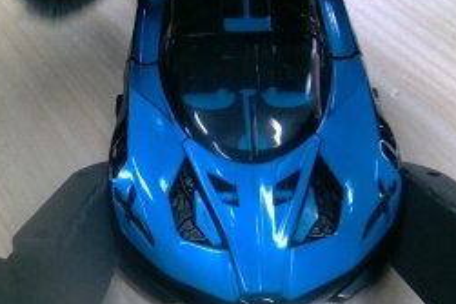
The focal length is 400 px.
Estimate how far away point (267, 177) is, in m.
0.077
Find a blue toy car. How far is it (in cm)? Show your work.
Position in the image: (253, 161)
Edge pixels: (111, 145), (392, 140)
Apparent size = sqrt((392 - 111)^2 + (145 - 140)^2) = 281 px
Physical size: about 5.9 cm
Depth = focal length * physical size / apparent size = 400 * 5.9 / 281 = 8.4 cm
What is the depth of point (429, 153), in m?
0.118
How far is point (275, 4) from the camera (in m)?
0.089
